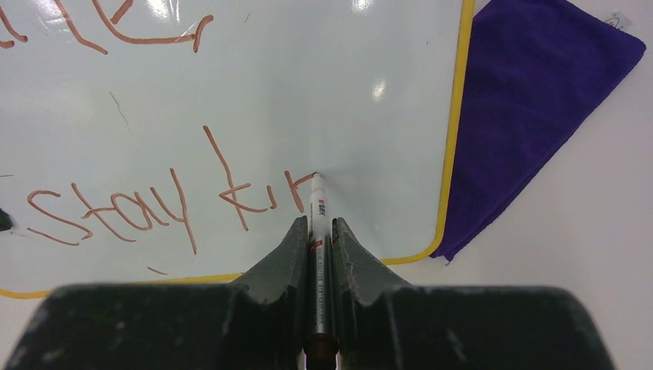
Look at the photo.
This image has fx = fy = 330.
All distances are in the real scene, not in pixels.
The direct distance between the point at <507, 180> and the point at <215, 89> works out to 24.3 cm.
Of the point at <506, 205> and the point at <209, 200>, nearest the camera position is the point at <209, 200>.
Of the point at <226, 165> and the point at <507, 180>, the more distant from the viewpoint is the point at <507, 180>.
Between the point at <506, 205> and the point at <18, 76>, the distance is 34.0 cm.
